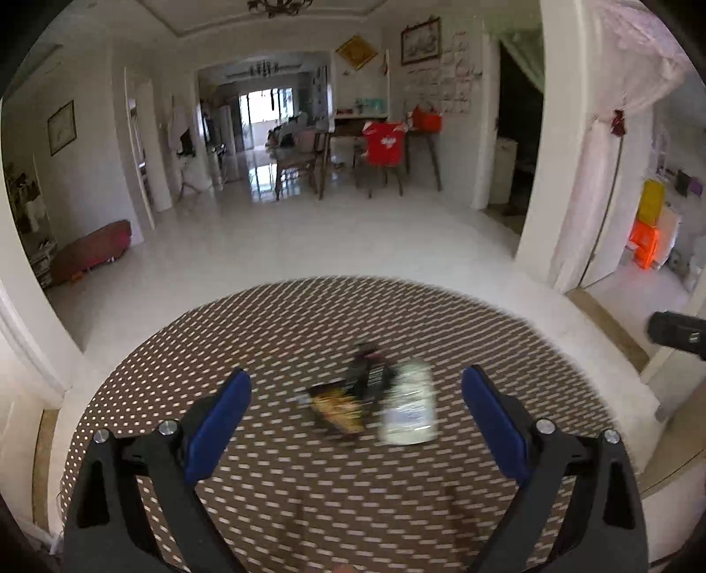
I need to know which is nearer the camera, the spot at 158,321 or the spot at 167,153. spot at 158,321
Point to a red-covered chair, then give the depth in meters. 384,146, 2.67 m
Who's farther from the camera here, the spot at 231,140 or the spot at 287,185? spot at 231,140
